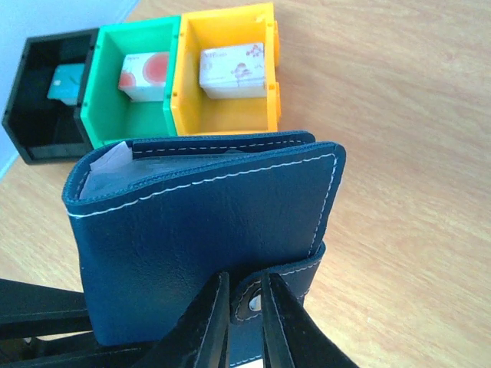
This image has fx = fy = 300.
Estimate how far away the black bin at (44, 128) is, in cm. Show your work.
Physical size: about 18.3 cm
Opposite edges: (45, 162), (52, 35)
Size in pixels = sqrt((52 - 45)^2 + (162 - 35)^2) = 127 px
Depth = focal length * physical size / size in pixels = 300 * 18.3 / 127 = 43.2 cm
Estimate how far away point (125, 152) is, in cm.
7.8
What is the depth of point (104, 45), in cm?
40.6
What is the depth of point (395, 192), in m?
0.346
